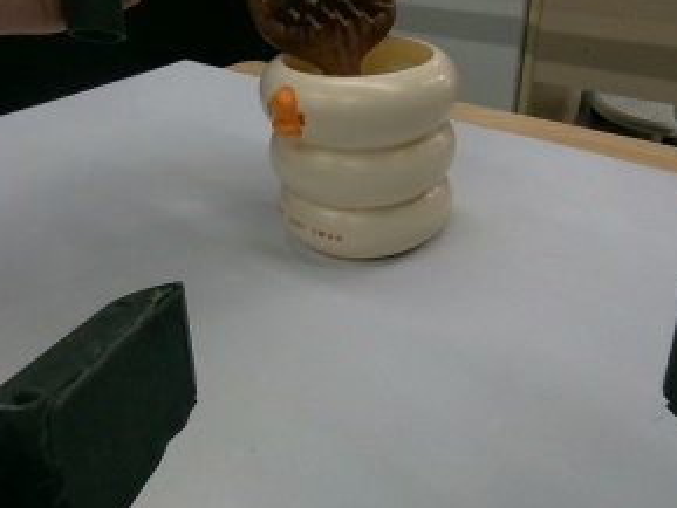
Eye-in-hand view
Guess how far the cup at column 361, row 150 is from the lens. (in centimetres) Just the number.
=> 24.4
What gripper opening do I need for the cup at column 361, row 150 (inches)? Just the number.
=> 3.7
